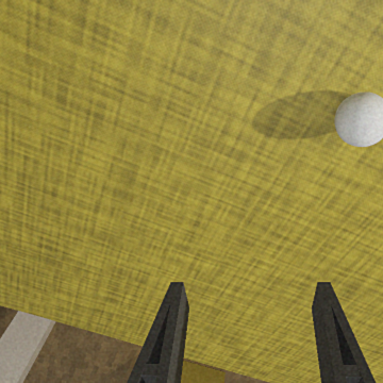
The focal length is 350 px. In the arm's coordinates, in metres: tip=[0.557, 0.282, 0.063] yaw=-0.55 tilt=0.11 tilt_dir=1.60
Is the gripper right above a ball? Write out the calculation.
Ball: pixel (363, 119)
Going straight down, the gripper lands at: (260, 131)
Gap right in the image ~ 0.053 m
Gap up in the image ~ 0.023 m
Image right, in the arm's axes = (cos(yaw), sin(yaw)) = (cos(-0.55), sin(-0.55)) = (0.853, -0.523)
Image up, in the arm's axes = (-sin(yaw), cos(yaw)) = (0.523, 0.853)
Move = gap right * image right + gap up * image up = 0.053 * (0.853, -0.523) + 0.023 * (0.523, 0.853) = (0.057, -0.008) m
Target = tip + move = (0.557, 0.282) + (0.057, -0.008) = (0.614, 0.274) m
Length of the move = sqrt(0.057**2 + (-0.008)**2) = 0.058 m
Lined up (within 0.02 m)? 0.058 >= 0.02, so no
